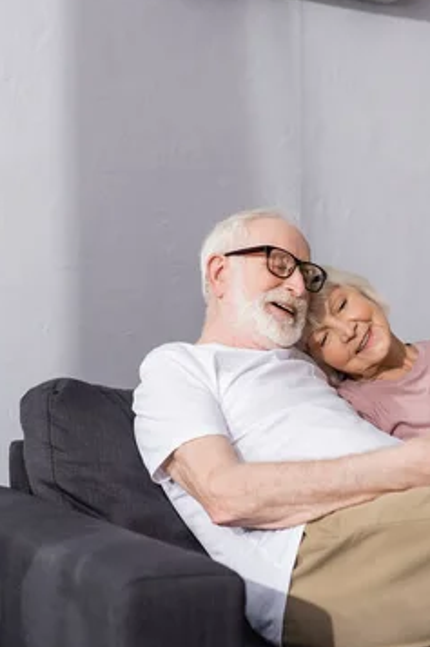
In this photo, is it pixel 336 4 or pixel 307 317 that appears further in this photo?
pixel 336 4

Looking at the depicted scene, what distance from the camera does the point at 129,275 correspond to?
2.96 meters

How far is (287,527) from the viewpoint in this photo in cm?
198

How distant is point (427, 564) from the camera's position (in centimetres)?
182

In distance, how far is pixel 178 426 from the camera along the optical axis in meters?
2.03

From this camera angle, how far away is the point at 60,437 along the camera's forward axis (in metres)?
2.16

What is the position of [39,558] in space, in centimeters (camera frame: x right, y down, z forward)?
(-24, 32, 177)

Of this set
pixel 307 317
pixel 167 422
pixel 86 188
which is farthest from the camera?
pixel 86 188

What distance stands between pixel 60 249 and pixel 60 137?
0.25 m

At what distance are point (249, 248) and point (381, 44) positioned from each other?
1262mm

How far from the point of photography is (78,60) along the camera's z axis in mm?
2907

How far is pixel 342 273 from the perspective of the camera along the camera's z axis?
2.55 metres

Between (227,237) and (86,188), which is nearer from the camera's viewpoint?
(227,237)

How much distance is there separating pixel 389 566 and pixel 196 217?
1.40 m

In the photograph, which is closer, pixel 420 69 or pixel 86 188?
pixel 86 188

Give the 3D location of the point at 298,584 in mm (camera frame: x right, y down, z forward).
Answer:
(124, 386, 1913)

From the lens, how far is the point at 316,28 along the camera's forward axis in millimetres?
3257

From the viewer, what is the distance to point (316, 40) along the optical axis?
326cm

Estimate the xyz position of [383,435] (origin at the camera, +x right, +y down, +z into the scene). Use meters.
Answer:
(0.28, 0.18, 2.13)

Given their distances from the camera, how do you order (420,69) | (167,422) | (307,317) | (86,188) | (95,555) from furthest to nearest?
(420,69) > (86,188) > (307,317) > (167,422) > (95,555)

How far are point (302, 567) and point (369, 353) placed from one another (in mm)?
631

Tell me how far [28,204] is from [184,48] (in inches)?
22.4

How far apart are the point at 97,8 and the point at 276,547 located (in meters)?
1.48
